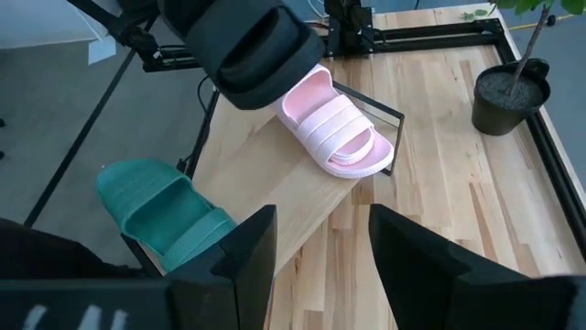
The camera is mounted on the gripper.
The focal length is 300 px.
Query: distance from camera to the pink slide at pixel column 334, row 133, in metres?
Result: In this image, the depth of the pink slide at pixel column 334, row 133 is roughly 0.432m.
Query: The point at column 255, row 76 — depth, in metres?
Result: The distance from the camera to the point at column 255, row 76 is 0.212m.
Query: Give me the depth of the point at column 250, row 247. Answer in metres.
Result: Seen from the camera, the point at column 250, row 247 lies at a depth of 0.072m.
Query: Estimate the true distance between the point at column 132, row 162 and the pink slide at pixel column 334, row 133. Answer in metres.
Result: distance from the point at column 132, row 162 to the pink slide at pixel column 334, row 133 is roughly 0.306m
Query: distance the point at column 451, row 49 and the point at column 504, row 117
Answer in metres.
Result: A string stretched from the point at column 451, row 49 to the point at column 504, row 117 would measure 0.305m.
